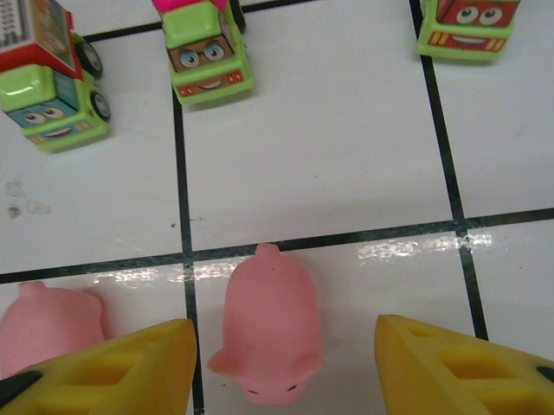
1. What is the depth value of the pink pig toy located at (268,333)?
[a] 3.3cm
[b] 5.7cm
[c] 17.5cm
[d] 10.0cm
d
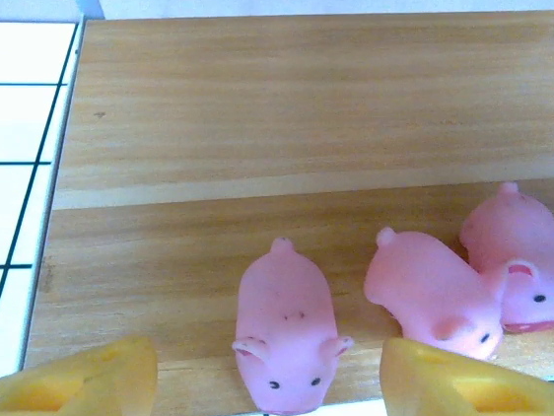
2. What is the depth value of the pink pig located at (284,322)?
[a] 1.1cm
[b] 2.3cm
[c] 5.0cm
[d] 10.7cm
d
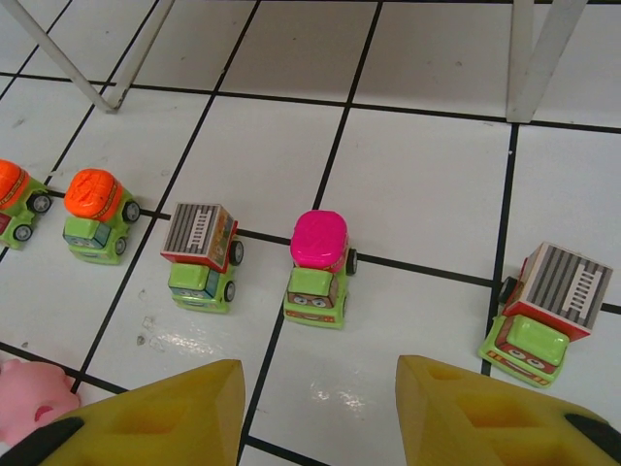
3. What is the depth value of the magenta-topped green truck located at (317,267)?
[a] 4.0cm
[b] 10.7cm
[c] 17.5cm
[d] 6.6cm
c
